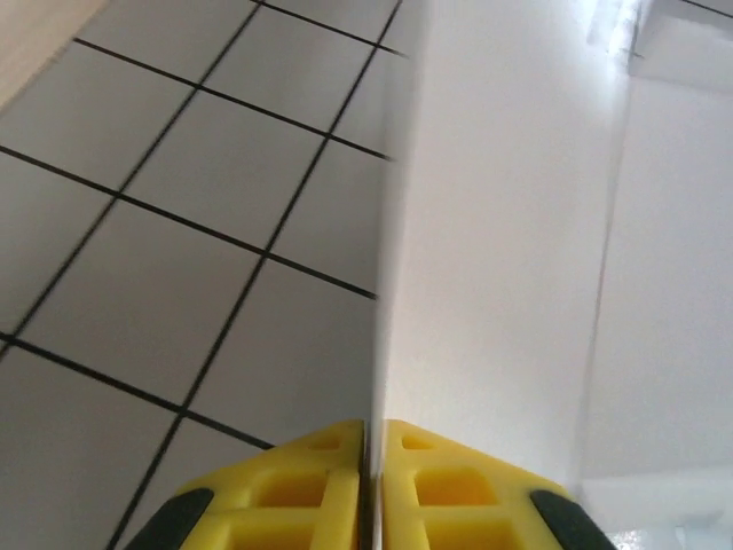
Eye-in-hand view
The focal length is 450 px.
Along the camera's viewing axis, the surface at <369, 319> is 267 mm out.
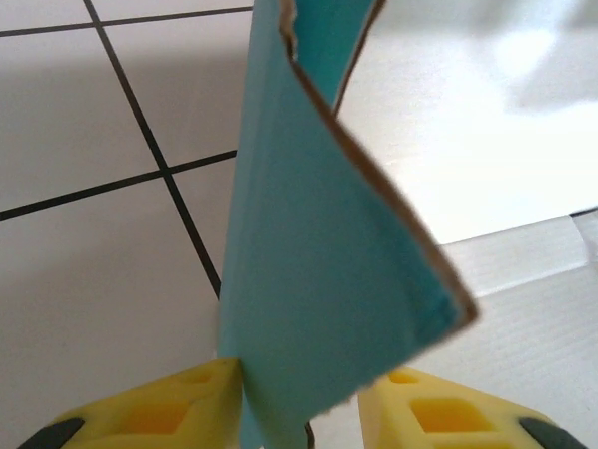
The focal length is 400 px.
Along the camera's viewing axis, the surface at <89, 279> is 146 mm out.
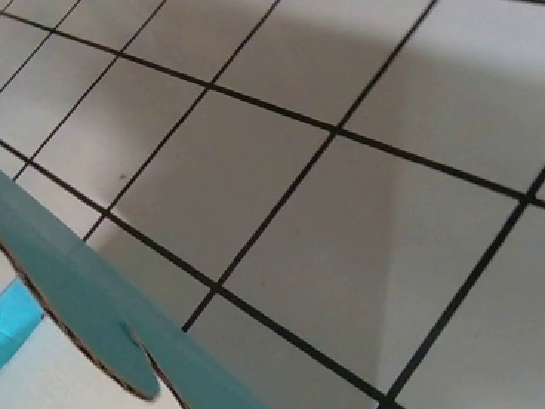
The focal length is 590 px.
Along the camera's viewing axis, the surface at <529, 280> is 224 mm out.
